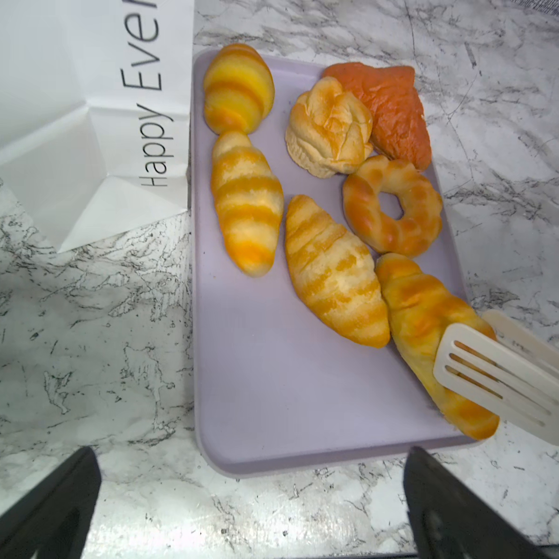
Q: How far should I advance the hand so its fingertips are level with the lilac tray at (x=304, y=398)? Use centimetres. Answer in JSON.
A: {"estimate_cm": 12.9}
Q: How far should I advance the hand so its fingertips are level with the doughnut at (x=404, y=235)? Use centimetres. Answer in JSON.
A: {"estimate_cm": 22.1}
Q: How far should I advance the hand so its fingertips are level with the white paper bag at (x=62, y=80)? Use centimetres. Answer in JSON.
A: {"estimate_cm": 12.0}
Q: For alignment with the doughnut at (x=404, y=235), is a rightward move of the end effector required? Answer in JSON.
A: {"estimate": true}
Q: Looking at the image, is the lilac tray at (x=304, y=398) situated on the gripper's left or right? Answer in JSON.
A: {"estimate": "right"}
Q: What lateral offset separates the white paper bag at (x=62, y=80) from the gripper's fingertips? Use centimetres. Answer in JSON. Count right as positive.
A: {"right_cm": -9.0}
